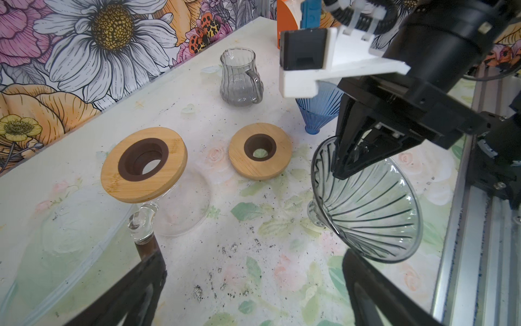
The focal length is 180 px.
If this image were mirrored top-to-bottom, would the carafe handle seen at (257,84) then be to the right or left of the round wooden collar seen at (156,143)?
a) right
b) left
a) right

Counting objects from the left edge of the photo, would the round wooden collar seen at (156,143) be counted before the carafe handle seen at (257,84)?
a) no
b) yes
b) yes

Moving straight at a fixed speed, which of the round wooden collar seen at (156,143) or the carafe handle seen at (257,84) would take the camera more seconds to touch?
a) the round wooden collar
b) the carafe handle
b) the carafe handle

